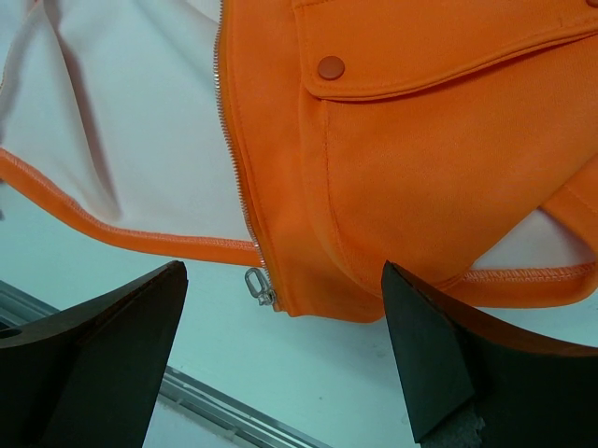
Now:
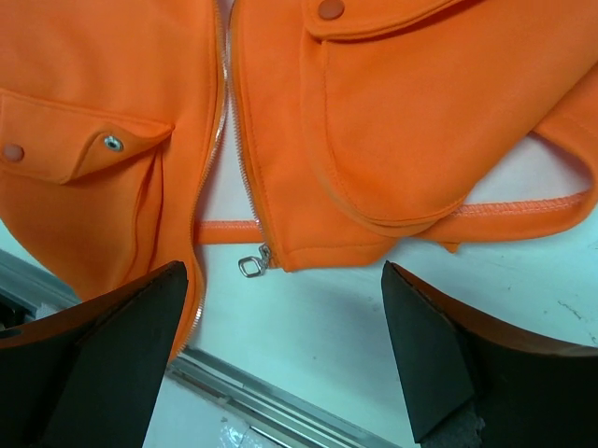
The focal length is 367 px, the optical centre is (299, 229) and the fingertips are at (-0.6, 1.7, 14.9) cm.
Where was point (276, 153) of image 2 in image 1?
[280, 207]
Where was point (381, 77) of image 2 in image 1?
[385, 144]
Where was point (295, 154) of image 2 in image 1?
[298, 208]
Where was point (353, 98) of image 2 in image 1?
[356, 163]
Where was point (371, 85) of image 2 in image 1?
[374, 151]
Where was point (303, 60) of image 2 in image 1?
[302, 117]
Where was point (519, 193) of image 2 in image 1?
[523, 262]
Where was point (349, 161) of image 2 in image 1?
[352, 227]
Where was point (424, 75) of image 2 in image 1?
[430, 145]
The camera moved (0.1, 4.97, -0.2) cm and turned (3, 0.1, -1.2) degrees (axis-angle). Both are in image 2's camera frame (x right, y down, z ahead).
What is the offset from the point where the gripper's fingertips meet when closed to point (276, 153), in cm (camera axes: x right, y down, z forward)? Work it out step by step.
In image 1: (280, 207)
Lens distortion: small
Corrected for the turn = (280, 207) rotated by (-3, -0.1, 1.2) degrees = (280, 226)
Disparity in y = 226 − 153 = 73 px
Pixels from centre = 226 − 229 = -3 px
Depth = (focal length × move down − pixels from centre × move ahead) / disparity = (367 × 4.97 − (-3) × (-0.2)) / 73 = (1823.99 − 0.6) / 73 = 1823.39 / 73 = 25.0 cm
Right of the camera = (x − centre x) × depth / focal length = (276 − 299) × 25.0 / 367 = -1.6 cm
Down from the camera = (y − centre y) × depth / focal length = (153 − 229) × 25.0 / 367 = -5.2 cm
From the fingertips = (right, down, depth) − fingertips = (-1.6, -5.2, 25.0) − (-0.6, 1.7, 14.9) = (-1.0, -6.9, 10.1) cm
Between the fingers? no
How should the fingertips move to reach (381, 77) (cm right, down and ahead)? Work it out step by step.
In image 1: (385, 144)
Lens distortion: small
Corrected for the turn = (385, 144) rotated by (-3, -0.1, 1.2) degrees = (385, 166)
Disparity in y = 166 − 77 = 89 px
Pixels from centre = 166 − 229 = -63 px
Depth = (focal length × move down − pixels from centre × move ahead) / disparity = (367 × 4.97 − (-63) × (-0.2)) / 89 = (1823.99 − 12.6) / 89 = 1811.39 / 89 = 20.4 cm
Right of the camera = (x − centre x) × depth / focal length = (381 − 299) × 20.4 / 367 = 4.6 cm
Down from the camera = (y − centre y) × depth / focal length = (77 − 229) × 20.4 / 367 = -8.4 cm
From the fingertips = (right, down, depth) − fingertips = (4.6, -8.4, 20.4) − (-0.6, 1.7, 14.9) = (5.2, -10.1, 5.5) cm
Between the fingers? no
